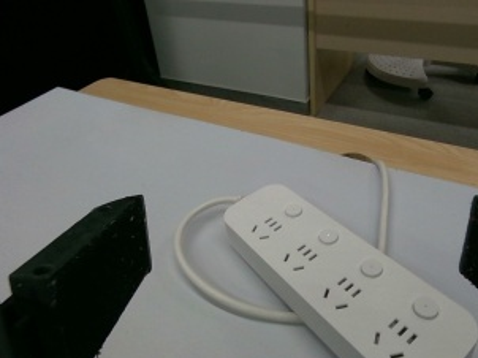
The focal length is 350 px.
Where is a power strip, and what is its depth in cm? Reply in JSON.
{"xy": [349, 278], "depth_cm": 23.5}
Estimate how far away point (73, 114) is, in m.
0.549
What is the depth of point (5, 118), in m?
0.566
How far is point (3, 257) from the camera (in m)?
0.332
